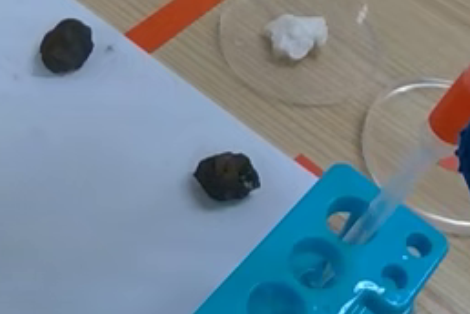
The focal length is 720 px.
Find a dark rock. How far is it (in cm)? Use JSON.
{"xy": [228, 177], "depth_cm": 31.9}
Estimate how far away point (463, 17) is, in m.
0.431
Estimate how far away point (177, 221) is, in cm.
32.3
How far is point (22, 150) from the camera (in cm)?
33.5
